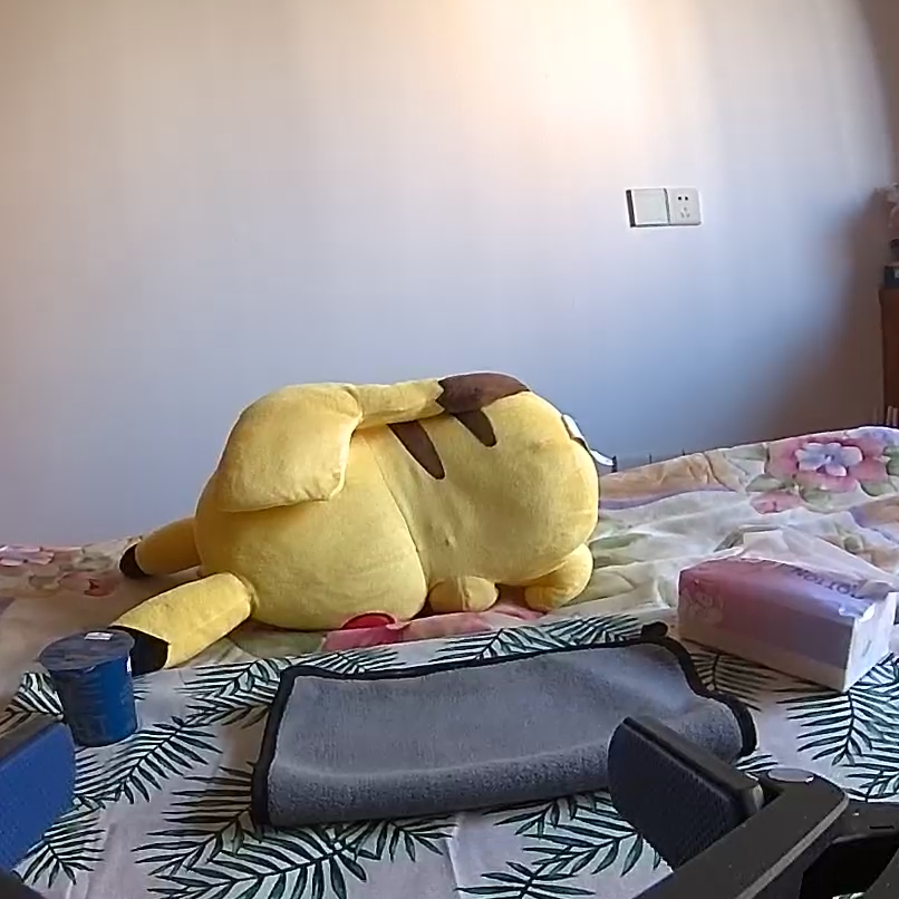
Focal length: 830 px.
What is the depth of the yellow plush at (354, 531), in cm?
76.9
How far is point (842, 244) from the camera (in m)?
1.649
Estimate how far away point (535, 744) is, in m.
0.482
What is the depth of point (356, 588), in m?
0.739
